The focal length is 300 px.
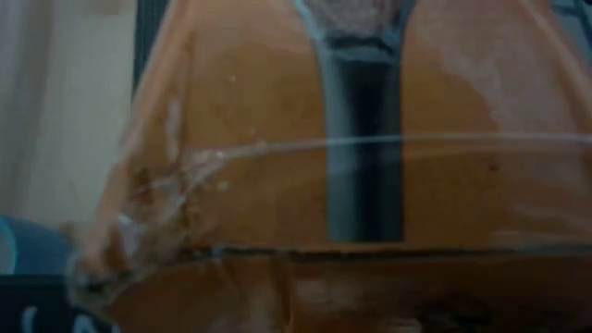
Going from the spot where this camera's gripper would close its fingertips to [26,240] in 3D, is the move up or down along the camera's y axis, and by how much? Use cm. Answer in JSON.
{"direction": "down", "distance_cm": 3.0}

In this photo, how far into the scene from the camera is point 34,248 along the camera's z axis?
211 millimetres

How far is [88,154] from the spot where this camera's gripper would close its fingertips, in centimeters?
30.5

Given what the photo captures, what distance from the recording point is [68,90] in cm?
32.3

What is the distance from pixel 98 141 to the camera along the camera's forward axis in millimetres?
314

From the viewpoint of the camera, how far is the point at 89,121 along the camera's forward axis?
0.318 m

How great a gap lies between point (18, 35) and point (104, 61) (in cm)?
9.2

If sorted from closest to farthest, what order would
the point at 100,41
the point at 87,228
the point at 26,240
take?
the point at 26,240 → the point at 87,228 → the point at 100,41

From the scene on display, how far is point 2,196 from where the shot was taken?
0.283m

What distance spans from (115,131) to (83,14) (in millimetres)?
158

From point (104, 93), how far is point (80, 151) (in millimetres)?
69

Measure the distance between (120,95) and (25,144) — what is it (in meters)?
0.102

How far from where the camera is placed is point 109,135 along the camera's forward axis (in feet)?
1.044

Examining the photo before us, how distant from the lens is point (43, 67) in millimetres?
325

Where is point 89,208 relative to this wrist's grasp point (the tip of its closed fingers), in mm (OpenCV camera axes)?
(-218, 19, 185)

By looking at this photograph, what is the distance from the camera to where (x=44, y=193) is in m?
0.291

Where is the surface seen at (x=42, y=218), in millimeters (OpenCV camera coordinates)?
(-246, 47, 284)

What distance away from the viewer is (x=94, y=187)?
301 mm

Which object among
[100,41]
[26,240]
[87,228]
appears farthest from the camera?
[100,41]

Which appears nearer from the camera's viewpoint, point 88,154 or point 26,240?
point 26,240

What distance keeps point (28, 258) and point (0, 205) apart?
0.129 m

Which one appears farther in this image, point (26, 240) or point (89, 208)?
point (89, 208)

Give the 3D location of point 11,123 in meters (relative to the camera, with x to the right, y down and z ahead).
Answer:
(-0.293, -0.047, 0.303)

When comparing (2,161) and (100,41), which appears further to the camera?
(100,41)

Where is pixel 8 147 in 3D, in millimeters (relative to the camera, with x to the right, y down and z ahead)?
(-289, -22, 296)

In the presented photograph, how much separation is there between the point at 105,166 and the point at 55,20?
0.192 m
